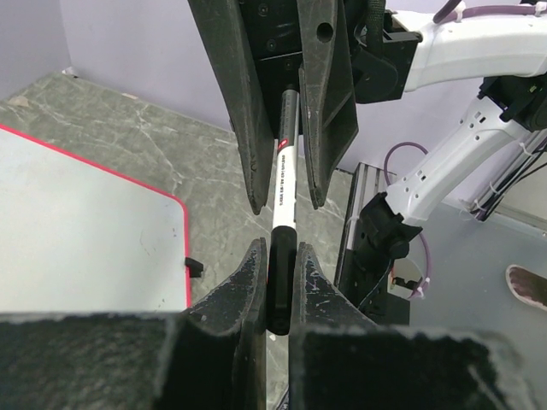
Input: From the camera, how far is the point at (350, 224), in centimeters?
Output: 71.5 cm.
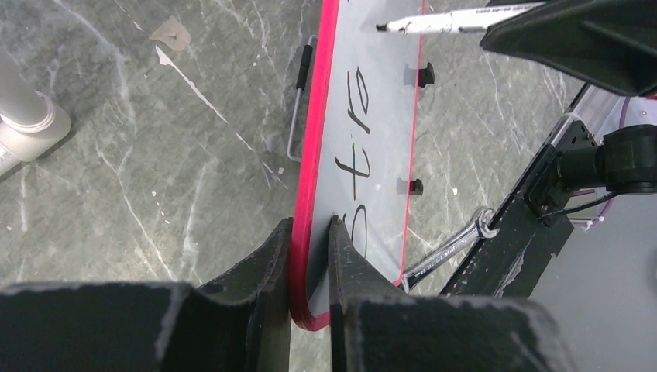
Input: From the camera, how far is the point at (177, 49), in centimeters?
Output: 33.8 cm.
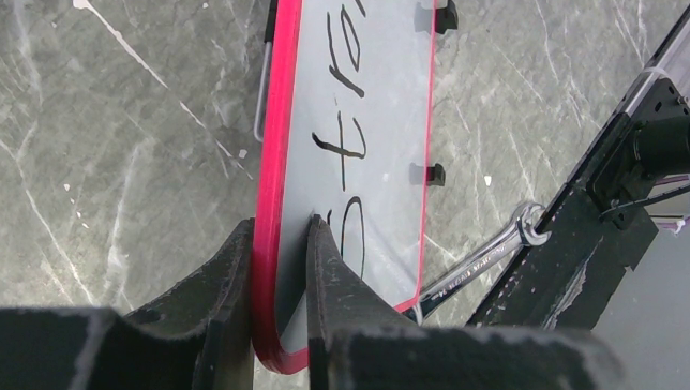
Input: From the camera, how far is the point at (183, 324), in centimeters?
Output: 7.0 cm.
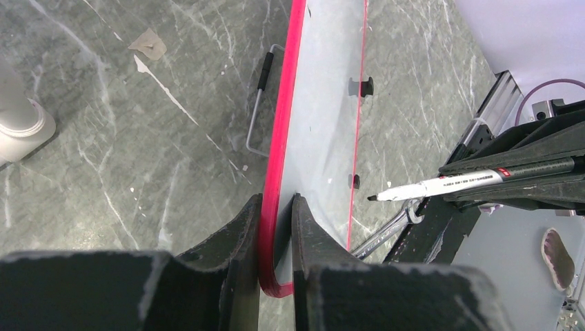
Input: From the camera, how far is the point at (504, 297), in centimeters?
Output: 60.1 cm.
